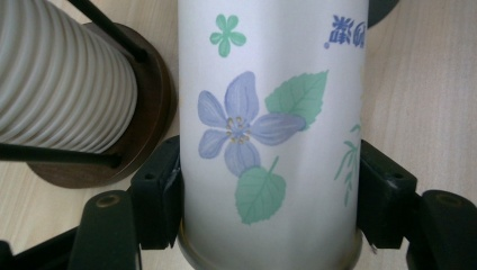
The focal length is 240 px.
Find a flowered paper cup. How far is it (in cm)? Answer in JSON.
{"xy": [272, 53], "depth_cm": 4.6}
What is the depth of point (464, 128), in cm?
11.9
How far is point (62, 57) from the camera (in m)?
0.096
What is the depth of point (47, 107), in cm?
9.5
